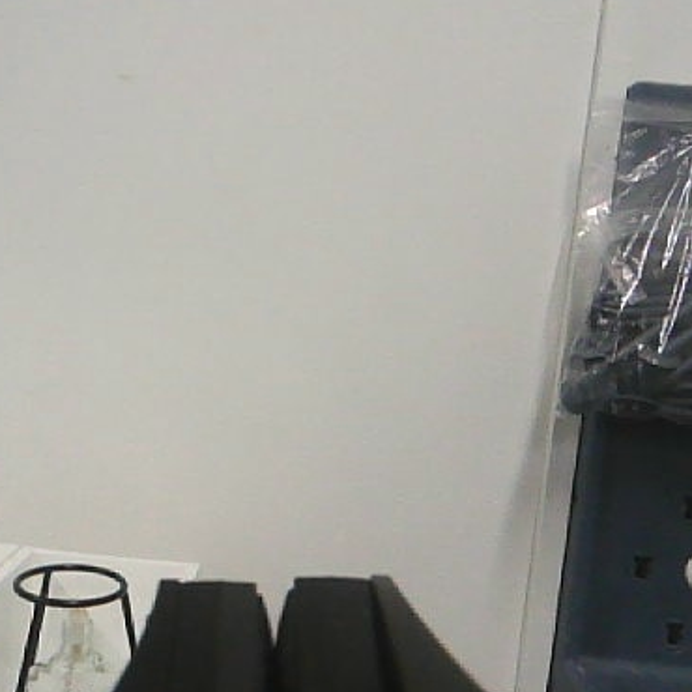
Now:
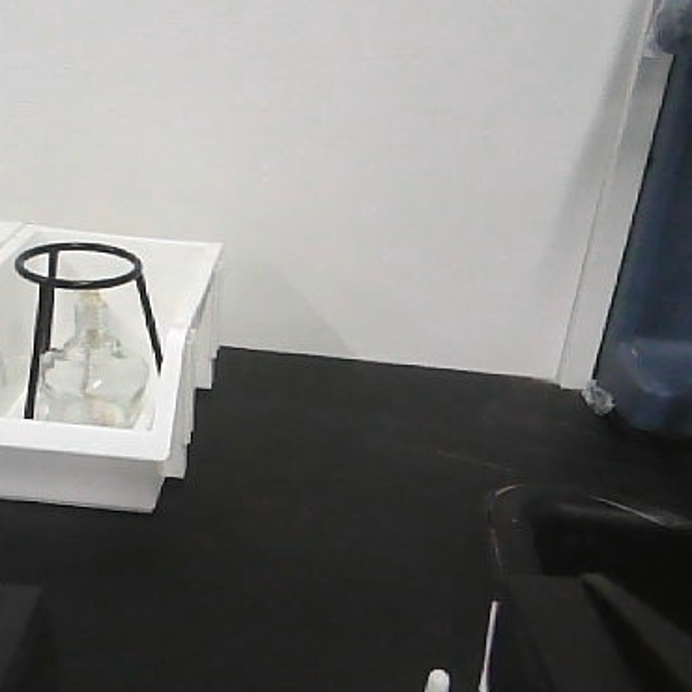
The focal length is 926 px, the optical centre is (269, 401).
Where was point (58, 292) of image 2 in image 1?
[48, 610]
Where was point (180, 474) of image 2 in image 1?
out of view
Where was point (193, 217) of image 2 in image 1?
[174, 540]
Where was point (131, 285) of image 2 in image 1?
[117, 603]
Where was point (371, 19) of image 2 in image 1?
[329, 379]
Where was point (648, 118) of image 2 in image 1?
[567, 462]
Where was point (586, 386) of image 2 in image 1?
out of view
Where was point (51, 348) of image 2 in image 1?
[36, 663]
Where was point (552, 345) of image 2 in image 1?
[507, 662]
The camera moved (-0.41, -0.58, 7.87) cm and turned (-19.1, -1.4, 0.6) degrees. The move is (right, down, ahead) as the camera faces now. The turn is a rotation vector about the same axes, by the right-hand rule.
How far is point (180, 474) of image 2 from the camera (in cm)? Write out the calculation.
In image 1: out of view, so can't triangulate
Depth by eye ≈ 59.7 cm
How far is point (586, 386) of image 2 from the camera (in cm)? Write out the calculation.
In image 1: out of view, so can't triangulate
Depth by eye ≈ 75.9 cm
